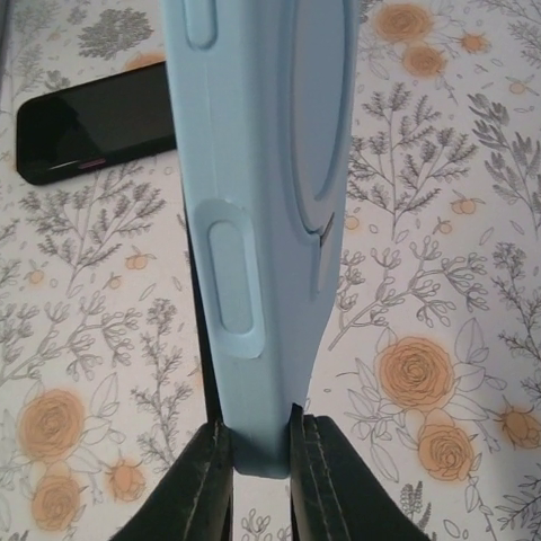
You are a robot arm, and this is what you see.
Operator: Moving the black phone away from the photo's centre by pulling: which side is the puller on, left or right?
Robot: Left.
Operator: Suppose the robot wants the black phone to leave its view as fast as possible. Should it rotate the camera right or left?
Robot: Right.
